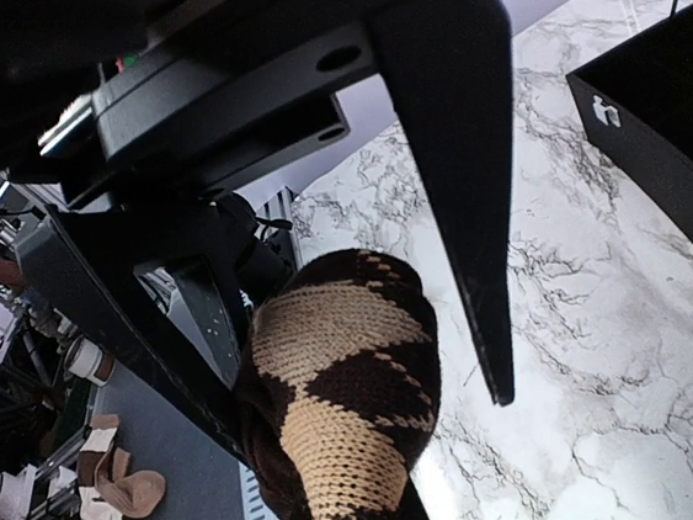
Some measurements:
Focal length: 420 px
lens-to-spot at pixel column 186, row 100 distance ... 6.1 cm.
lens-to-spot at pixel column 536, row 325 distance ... 28.9 cm.
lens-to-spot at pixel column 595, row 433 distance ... 21.6 cm.
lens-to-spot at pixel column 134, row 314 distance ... 8.0 cm.
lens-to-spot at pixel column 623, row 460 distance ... 19.4 cm.
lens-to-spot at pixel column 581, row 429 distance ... 22.3 cm.
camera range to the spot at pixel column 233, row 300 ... 11.9 cm.
